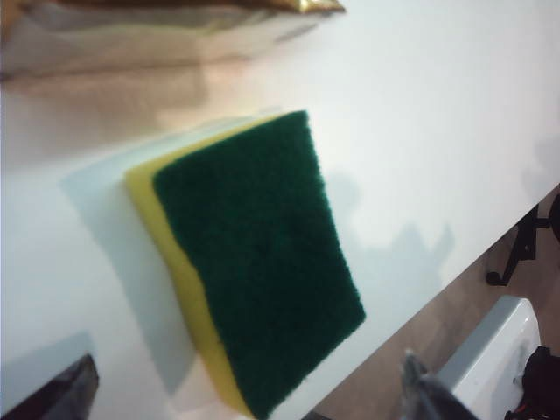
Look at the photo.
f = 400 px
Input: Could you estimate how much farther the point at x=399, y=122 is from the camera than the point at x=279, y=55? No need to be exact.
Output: 6 cm
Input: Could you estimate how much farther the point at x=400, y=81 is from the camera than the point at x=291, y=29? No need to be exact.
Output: 10 cm
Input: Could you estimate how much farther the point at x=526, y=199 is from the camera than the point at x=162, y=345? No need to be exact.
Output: 23 cm
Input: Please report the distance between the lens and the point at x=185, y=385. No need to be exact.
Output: 16 cm
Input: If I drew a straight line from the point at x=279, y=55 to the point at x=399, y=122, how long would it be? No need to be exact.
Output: 10 cm
